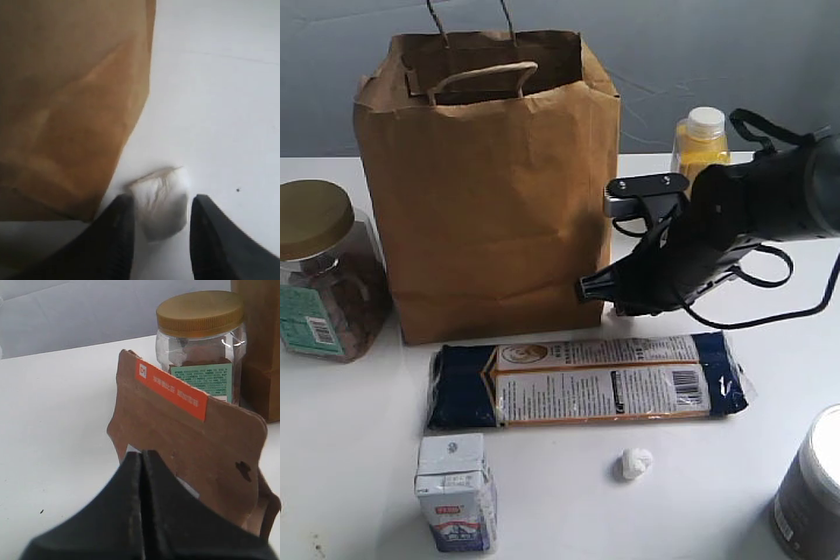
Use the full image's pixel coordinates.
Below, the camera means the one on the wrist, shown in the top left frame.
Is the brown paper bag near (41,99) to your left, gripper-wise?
Yes.
